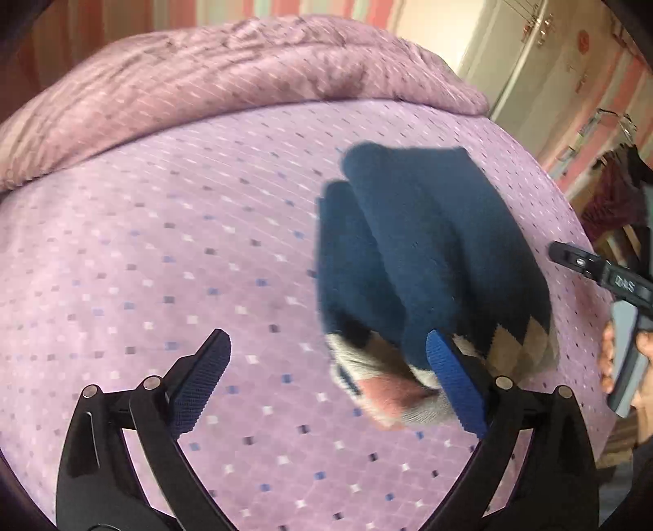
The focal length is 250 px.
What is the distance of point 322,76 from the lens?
1.451 feet

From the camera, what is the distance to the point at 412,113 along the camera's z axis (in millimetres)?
507

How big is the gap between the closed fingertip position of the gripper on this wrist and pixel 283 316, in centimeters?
10.9

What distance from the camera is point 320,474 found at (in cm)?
15.4

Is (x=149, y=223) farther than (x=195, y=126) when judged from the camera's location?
No

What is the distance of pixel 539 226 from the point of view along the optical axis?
0.372 metres

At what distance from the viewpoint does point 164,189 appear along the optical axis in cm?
29.4

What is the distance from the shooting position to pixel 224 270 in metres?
0.249

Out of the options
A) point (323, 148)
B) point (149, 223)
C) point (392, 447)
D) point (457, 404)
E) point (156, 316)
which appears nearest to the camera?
point (457, 404)

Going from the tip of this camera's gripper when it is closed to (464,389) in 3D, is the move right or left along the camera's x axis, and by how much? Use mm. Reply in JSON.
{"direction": "right", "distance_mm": 52}

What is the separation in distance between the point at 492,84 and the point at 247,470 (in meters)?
1.591

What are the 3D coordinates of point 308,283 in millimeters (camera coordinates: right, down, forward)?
(-18, 21, 253)

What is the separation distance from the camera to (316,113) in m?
0.437

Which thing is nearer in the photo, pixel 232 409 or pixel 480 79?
pixel 232 409

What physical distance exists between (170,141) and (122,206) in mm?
162

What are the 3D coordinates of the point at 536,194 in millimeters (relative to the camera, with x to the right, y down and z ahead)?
(502, -161, 428)

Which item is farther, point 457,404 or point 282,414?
point 282,414

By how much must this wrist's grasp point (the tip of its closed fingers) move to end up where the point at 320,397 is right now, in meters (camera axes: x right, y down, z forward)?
(-0.004, 0.080, 0.061)

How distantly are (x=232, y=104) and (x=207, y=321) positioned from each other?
426 millimetres

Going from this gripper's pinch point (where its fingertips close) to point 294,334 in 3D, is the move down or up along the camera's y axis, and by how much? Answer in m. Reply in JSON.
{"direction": "down", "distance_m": 0.031}

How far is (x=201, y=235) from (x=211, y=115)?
311mm

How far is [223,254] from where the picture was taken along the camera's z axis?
0.258 meters

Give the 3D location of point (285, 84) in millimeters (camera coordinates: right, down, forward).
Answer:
(-83, -368, 425)

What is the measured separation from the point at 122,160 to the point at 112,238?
19.5 cm

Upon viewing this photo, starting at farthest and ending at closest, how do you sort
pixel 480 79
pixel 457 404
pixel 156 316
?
pixel 480 79 > pixel 156 316 > pixel 457 404

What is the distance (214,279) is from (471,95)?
36.28 inches

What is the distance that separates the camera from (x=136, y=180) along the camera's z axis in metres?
0.298
